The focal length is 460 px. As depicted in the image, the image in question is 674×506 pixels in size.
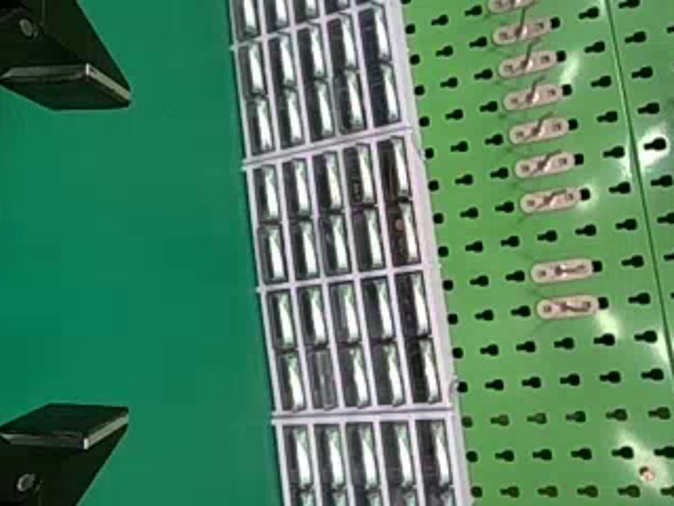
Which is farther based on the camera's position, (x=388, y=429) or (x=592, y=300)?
(x=592, y=300)

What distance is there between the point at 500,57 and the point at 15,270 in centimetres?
64.9

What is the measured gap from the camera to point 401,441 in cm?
52.4

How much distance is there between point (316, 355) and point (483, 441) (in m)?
0.289

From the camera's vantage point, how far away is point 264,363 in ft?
1.886

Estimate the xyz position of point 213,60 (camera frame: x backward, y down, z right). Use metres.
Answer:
(-0.583, -0.247, -0.158)

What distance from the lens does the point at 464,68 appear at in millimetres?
676

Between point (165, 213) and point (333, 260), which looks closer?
point (165, 213)

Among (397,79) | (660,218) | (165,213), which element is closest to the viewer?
(165,213)

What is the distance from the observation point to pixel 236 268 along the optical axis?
1.825 ft

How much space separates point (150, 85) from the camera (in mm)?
474

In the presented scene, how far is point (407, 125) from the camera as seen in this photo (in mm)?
541

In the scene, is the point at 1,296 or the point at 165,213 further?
the point at 165,213

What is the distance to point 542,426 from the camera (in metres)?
0.623

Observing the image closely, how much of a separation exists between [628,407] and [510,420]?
151 millimetres

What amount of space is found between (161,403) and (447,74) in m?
0.587

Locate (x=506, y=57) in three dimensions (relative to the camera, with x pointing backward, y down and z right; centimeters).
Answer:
(-65.8, -28.4, 24.6)

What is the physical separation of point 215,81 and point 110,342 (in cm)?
36.0

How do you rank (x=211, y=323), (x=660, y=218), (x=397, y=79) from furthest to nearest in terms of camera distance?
(x=660, y=218), (x=397, y=79), (x=211, y=323)

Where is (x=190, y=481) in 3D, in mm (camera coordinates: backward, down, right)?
(-432, 219, -140)

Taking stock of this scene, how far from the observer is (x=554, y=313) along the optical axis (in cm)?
62.4

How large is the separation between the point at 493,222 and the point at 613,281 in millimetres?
175

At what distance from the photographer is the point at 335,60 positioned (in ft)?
1.882
